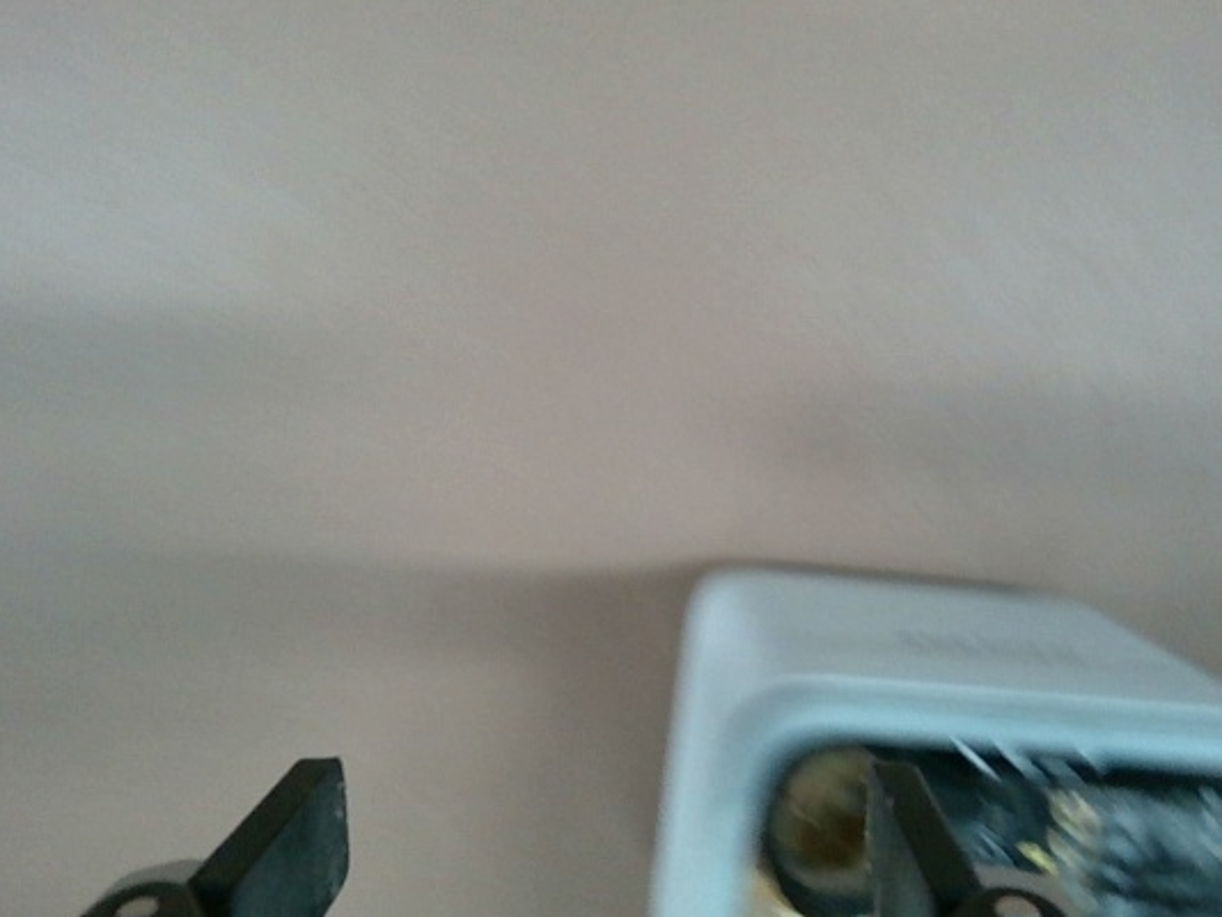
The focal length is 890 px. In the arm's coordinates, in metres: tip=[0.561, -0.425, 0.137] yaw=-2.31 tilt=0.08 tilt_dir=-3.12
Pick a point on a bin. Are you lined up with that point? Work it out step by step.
Bin: pixel (929, 654)
Spot straight below the gripper: (608, 606)
Error right in the picture ≈ 0.078 m
Error up in the picture ≈ 0.011 m (measured in the arm's xy plane; from this camera angle, the point appears below the landing spot)
Picture right, in the arm's axes = (cos(yaw), sin(yaw)) = (cos(-2.31), sin(-2.31)) = (-0.674, -0.739)
Picture up, in the arm's axes = (-sin(yaw), cos(yaw)) = (0.739, -0.674)
Move = error right × picture right + error up × picture up = 0.078 × (-0.674, -0.739) + 0.011 × (0.739, -0.674) = (-0.044, -0.065) m
New position = tip + move = (0.561, -0.425) + (-0.044, -0.065) = (0.517, -0.490) m
Length of the move = √((-0.044)² + (-0.065)²) = 0.078 m
Lined up (within 0.02 m)? 0.078 ≥ 0.02, so no
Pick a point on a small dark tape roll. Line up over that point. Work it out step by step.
Small dark tape roll: pixel (817, 824)
Spot straight below the gripper: (608, 606)
Error right in the picture ≈ 0.045 m
Error up in the picture ≈ -0.017 m
Picture right, in the arm's axes = (cos(yaw), sin(yaw)) = (cos(-2.31), sin(-2.31)) = (-0.674, -0.739)
Picture up, in the arm's axes = (-sin(yaw), cos(yaw)) = (0.739, -0.674)
Move = error right × picture right + error up × picture up = 0.045 × (-0.674, -0.739) + (-0.017) × (0.739, -0.674) = (-0.043, -0.022) m
New position = tip + move = (0.561, -0.425) + (-0.043, -0.022) = (0.518, -0.447) m
Length of the move = √((-0.043)² + (-0.022)²) = 0.048 m
Lined up already (within 0.02 m)? 0.048 ≥ 0.02, so no
